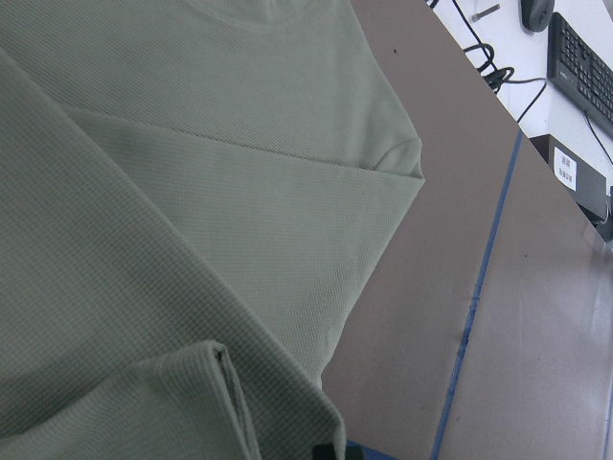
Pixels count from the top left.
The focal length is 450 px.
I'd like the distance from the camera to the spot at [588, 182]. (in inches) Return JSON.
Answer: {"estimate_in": 29.5}
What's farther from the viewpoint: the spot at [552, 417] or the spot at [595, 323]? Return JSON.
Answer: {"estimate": "spot at [595, 323]"}
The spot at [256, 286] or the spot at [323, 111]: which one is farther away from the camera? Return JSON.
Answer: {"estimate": "spot at [323, 111]"}
